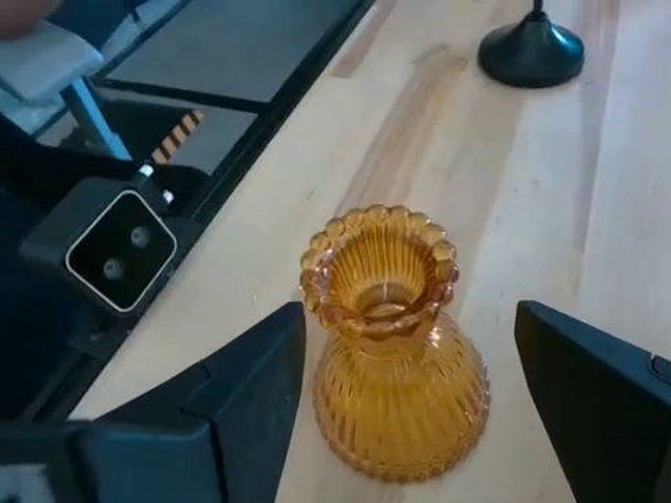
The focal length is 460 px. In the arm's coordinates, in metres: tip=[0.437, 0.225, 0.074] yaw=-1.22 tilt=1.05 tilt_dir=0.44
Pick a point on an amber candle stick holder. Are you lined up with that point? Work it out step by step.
Amber candle stick holder: at (400, 393)
Going straight down, the gripper lands at: (423, 328)
Error right in the picture ≈ -0.011 m
Error up in the picture ≈ 0.003 m
Picture right, in the arm's axes = (cos(yaw), sin(yaw)) = (cos(-1.22), sin(-1.22)) = (0.344, -0.939)
Picture up, in the arm's axes = (-sin(yaw), cos(yaw)) = (0.939, 0.344)
Move = error right × picture right + error up × picture up = -0.011 × (0.344, -0.939) + 0.003 × (0.939, 0.344) = (-0.001, 0.011) m
Goal = tip + move = (0.437, 0.225) + (-0.001, 0.011) = (0.436, 0.236) m
Distance to move = √((-0.001)² + 0.011²) = 0.011 m
Lined up (within 0.02 m)? 0.011 < 0.02, so yes
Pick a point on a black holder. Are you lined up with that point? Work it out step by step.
Black holder: at (530, 55)
Going straight down, the gripper lands at: (423, 328)
Error right in the picture ≈ 0.076 m
Error up in the picture ≈ 0.222 m
Picture right, in the arm's axes = (cos(yaw), sin(yaw)) = (cos(-1.22), sin(-1.22)) = (0.344, -0.939)
Picture up, in the arm's axes = (-sin(yaw), cos(yaw)) = (0.939, 0.344)
Move = error right × picture right + error up × picture up = 0.076 × (0.344, -0.939) + 0.222 × (0.939, 0.344) = (0.235, 0.005) m
Goal = tip + move = (0.437, 0.225) + (0.235, 0.005) = (0.672, 0.230) m
Distance to move = √(0.235² + 0.005²) = 0.235 m
Lined up (within 0.02 m)? 0.235 ≥ 0.02, so no
